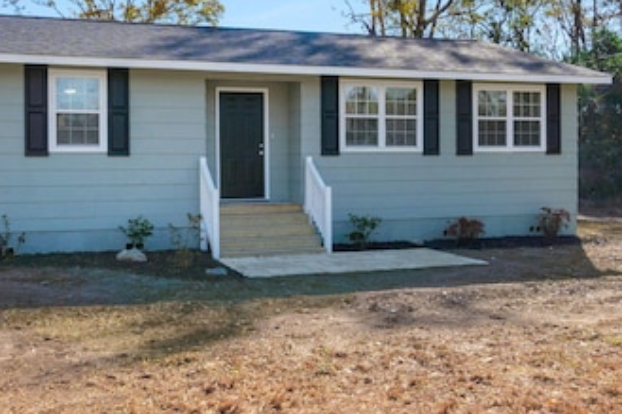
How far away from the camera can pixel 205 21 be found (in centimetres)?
2344

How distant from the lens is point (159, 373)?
14.7ft

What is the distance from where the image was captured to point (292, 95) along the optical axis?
10.9m

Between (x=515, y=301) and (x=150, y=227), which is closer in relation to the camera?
(x=515, y=301)

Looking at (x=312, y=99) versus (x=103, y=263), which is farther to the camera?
(x=312, y=99)

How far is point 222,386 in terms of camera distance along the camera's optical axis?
4.23 meters

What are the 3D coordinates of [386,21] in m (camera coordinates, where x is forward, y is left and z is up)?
(24.20, -2.68, 6.68)

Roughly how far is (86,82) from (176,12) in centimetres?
1472

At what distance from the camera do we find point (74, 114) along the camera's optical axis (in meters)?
9.05

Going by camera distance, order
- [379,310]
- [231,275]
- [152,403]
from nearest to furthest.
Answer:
[152,403], [379,310], [231,275]

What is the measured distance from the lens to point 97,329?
5594 millimetres

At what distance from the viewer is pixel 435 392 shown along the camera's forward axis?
13.9ft

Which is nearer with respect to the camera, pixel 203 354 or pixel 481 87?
pixel 203 354

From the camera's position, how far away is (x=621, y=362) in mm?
4896

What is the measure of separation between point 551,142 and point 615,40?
1002cm

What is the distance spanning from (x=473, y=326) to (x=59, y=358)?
11.1 ft

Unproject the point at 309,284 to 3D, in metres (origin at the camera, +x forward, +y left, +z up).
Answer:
(7.70, 0.04, -0.86)

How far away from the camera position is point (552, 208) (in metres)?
12.0

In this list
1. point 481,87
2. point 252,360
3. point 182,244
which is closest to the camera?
point 252,360

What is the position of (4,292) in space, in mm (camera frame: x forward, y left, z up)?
(6892, 3205, -889)

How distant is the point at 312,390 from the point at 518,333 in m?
2.23

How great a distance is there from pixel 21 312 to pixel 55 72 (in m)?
4.01

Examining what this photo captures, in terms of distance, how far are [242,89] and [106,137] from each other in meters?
2.49
